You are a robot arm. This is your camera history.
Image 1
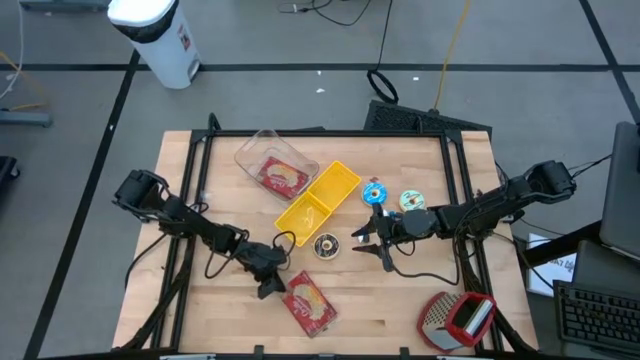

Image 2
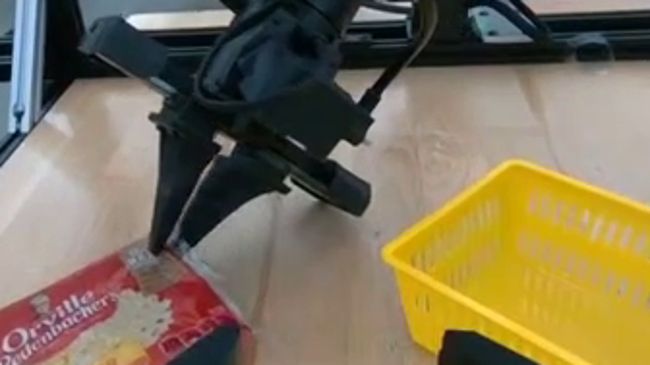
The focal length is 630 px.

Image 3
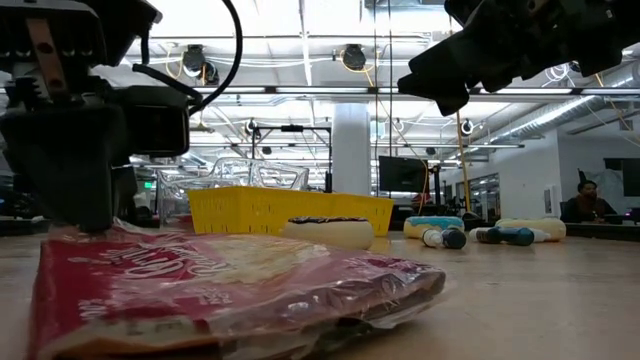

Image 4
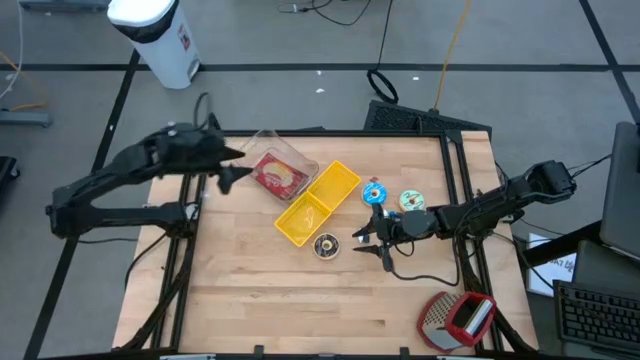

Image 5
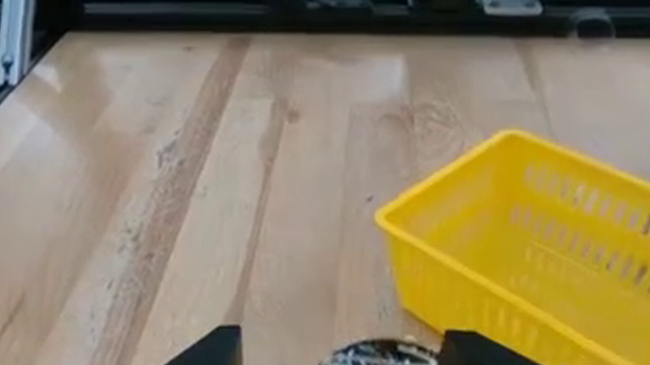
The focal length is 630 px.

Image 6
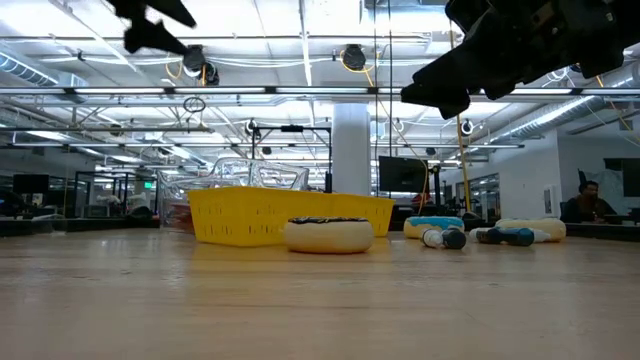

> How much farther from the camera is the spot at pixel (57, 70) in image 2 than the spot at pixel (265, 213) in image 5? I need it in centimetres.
21.5 centimetres
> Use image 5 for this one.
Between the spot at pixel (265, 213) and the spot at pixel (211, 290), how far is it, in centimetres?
7.0 centimetres
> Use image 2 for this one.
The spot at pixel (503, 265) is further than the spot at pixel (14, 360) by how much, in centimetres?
5.6 centimetres
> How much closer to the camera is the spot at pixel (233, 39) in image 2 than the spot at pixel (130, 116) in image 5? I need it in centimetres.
13.8 centimetres
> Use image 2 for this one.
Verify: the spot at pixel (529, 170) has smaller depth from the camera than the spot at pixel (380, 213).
yep
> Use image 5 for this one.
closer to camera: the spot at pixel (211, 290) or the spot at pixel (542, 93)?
the spot at pixel (211, 290)
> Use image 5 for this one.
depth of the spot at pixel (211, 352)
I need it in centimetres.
8.9 centimetres
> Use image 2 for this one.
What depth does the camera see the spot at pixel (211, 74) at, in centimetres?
32.1 centimetres
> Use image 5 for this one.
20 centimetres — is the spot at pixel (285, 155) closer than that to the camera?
nope
